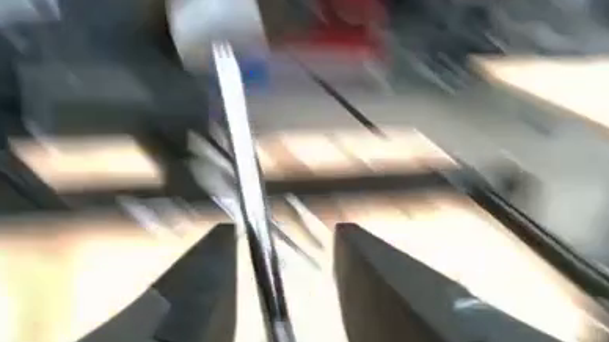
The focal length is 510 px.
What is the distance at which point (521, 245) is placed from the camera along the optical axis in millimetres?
573

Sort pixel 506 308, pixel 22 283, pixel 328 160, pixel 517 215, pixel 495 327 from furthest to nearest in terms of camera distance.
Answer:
pixel 328 160
pixel 517 215
pixel 506 308
pixel 22 283
pixel 495 327

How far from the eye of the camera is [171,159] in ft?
1.940

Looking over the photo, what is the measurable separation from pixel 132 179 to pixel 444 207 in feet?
1.204

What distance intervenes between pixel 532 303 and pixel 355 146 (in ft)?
1.048

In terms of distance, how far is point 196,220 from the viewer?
541 mm

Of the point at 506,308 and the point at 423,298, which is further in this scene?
the point at 506,308

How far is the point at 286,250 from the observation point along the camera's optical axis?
0.505 m

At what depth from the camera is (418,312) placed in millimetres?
71

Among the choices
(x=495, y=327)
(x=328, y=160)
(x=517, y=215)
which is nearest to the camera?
(x=495, y=327)

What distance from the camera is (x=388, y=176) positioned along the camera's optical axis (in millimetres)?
653

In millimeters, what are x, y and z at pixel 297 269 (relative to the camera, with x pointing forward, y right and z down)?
(487, -9, 92)

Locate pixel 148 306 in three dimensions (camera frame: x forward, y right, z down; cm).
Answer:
(6.6, -2.1, 1.8)

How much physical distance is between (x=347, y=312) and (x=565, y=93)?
1316 millimetres

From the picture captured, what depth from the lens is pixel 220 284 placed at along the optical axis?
2.95 inches

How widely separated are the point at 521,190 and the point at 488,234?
12.1 centimetres

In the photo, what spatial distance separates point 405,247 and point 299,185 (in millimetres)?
140

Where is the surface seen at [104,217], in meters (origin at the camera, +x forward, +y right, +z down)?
(0.521, -0.215, 0.050)

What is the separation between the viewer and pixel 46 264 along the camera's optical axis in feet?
1.455

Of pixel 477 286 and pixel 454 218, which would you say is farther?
pixel 454 218

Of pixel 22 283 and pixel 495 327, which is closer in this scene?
pixel 495 327

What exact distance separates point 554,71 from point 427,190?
99.1 cm

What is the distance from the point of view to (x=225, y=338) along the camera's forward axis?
0.278 ft
